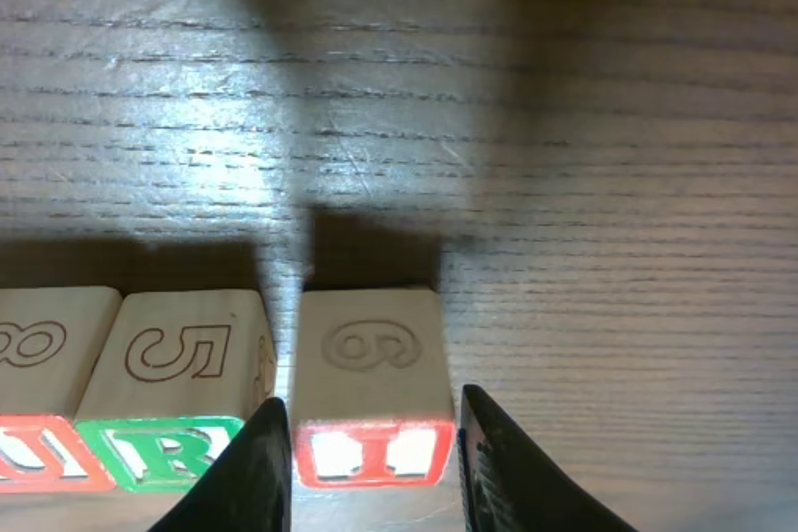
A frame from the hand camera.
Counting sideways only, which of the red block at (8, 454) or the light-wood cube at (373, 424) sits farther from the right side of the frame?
The red block.
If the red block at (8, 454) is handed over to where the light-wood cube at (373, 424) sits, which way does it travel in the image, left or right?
Right.
